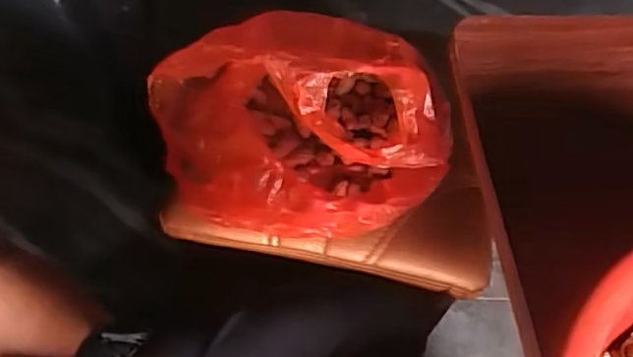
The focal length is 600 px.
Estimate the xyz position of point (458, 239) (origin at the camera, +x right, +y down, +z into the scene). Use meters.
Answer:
(0.139, 0.059, 0.602)

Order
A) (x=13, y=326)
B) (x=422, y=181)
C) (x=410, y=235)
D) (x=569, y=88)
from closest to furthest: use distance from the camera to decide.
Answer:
1. (x=13, y=326)
2. (x=422, y=181)
3. (x=569, y=88)
4. (x=410, y=235)

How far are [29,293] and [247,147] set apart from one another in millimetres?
221

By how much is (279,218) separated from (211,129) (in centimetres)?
10.1

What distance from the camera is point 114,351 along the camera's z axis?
0.327 metres

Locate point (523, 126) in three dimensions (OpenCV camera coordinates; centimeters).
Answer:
(17.5, -4.5, 51.3)

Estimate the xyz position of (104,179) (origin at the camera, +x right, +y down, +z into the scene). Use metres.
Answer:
(-0.346, 0.001, 0.969)

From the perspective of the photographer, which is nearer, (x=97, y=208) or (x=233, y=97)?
(x=233, y=97)

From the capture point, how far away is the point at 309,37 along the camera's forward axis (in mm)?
505

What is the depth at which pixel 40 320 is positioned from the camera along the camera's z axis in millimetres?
340

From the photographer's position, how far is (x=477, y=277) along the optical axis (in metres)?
0.595

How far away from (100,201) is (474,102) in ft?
2.192

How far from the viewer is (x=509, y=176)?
498 millimetres

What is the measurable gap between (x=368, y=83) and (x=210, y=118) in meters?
0.174

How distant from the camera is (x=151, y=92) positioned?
1.846 ft

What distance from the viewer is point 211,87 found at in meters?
0.554

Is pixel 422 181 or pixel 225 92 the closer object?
pixel 422 181

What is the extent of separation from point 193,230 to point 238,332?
0.385 ft

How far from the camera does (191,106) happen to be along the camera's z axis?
1.789 ft

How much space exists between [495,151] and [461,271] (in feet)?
0.468

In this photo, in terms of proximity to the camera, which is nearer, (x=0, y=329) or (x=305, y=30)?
(x=0, y=329)

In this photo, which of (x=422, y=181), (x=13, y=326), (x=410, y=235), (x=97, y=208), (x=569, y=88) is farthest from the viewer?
(x=97, y=208)

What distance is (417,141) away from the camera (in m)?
0.445
